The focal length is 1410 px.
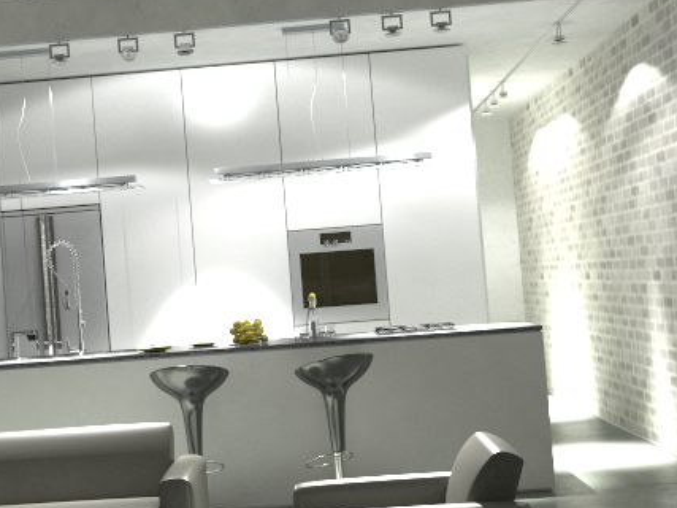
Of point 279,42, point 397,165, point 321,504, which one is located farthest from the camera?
point 279,42

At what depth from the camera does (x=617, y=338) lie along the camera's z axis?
1125cm

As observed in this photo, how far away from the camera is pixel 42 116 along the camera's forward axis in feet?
34.0

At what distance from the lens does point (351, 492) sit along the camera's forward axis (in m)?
5.63

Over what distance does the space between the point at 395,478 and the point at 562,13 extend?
4788 mm

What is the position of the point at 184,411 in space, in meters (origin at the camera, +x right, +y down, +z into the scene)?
(-0.88, 0.90, 7.99)

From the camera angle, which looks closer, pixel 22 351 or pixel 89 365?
pixel 89 365

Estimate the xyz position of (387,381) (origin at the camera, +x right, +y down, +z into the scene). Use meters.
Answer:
(0.29, 0.76, 8.47)

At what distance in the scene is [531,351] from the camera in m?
8.49

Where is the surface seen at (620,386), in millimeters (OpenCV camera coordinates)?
(2202, 1038, 11271)

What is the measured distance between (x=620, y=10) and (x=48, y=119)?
4170 mm

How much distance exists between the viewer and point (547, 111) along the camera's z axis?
13.6 m

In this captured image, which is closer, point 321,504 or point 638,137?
point 321,504

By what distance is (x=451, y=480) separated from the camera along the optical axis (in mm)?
5497

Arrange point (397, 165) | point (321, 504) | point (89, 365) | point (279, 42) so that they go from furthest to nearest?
point (279, 42)
point (397, 165)
point (89, 365)
point (321, 504)

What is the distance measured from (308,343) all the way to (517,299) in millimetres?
7945

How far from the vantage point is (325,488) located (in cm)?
563

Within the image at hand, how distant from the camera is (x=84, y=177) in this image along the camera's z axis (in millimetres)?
10361

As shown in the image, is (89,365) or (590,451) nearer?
(89,365)

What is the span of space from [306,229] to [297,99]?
3.16 ft

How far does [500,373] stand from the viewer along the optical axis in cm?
849

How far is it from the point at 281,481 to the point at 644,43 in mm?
3850

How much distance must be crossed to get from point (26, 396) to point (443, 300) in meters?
3.34
